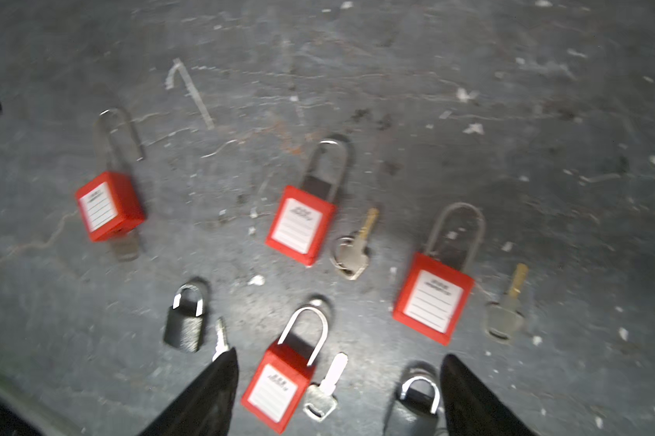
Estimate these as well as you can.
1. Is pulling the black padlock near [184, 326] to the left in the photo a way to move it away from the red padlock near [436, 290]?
Yes
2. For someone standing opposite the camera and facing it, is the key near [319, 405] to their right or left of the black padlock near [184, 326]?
Left
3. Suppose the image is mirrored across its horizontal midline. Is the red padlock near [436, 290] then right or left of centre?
Right
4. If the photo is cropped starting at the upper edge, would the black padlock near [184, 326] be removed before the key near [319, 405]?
Yes
